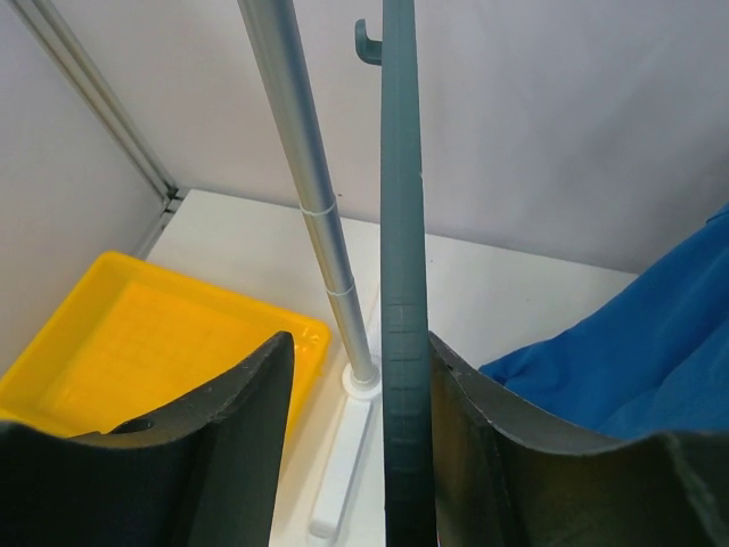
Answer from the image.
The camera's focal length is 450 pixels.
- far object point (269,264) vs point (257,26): point (269,264)
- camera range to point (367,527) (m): 0.481
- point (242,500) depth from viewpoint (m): 0.084
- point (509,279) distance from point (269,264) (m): 0.350
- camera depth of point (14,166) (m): 0.556
